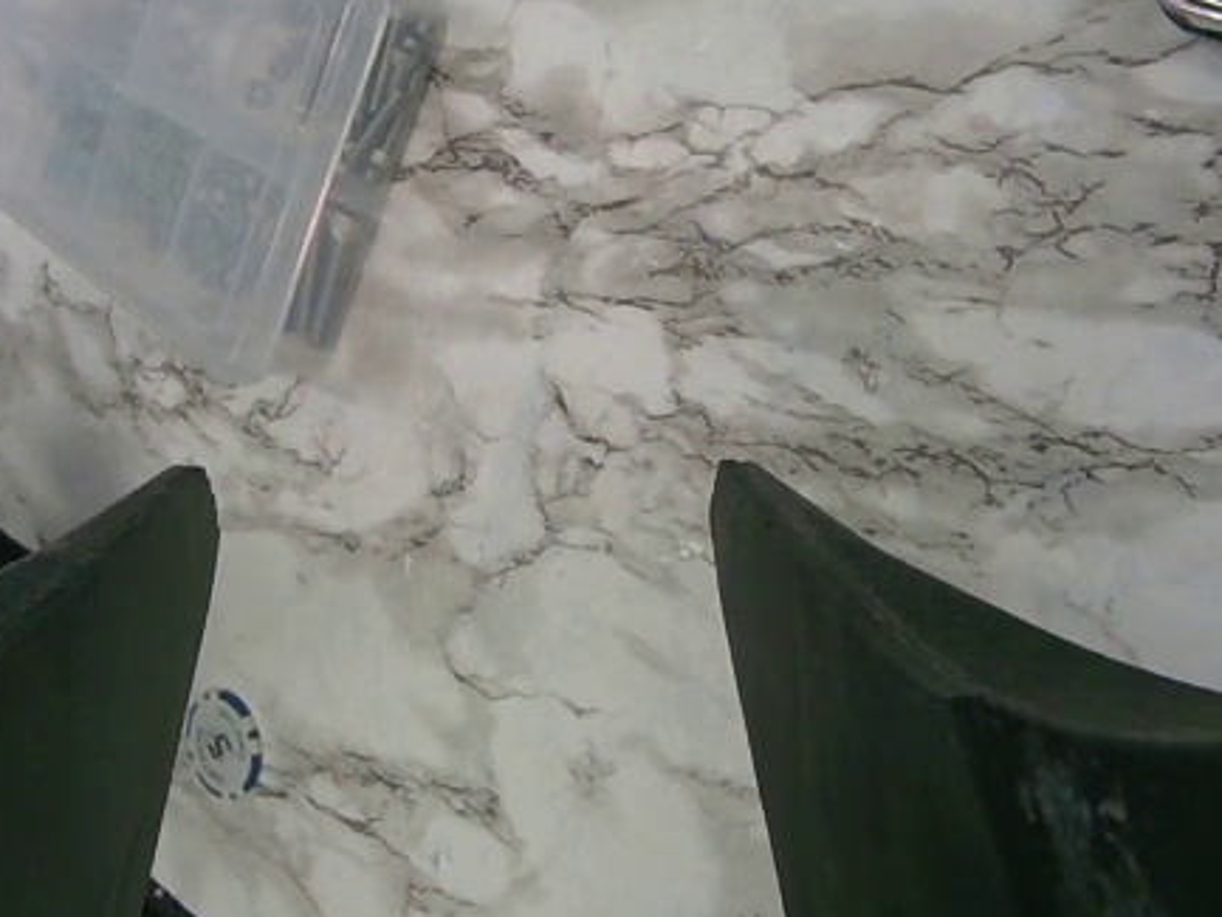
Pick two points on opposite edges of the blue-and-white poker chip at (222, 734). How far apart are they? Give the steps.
Actual span ≈ 4.1 cm
Opposite edges: (222, 689), (222, 797)
Span in the image = 797 - 689 = 108 px
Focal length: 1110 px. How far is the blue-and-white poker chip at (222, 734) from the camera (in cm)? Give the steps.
Distance = focal length × actual span / span in the image = 1110 × 4.1 / 108 = 42.1 cm
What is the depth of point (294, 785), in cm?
39.2
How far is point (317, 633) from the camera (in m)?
0.385
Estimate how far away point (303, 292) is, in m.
0.362
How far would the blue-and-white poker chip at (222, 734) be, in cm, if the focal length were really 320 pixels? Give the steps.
Distance = focal length × actual span / span in the image = 320 × 4.1 / 108 = 12.1 cm
